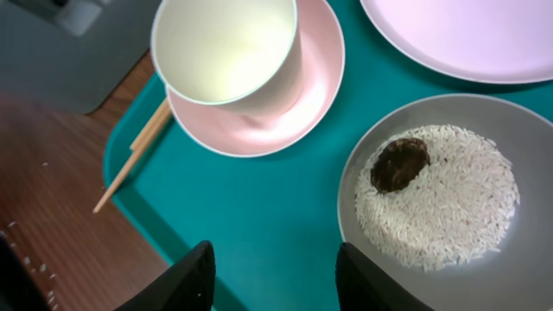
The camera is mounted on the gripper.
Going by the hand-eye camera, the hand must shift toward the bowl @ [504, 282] down.
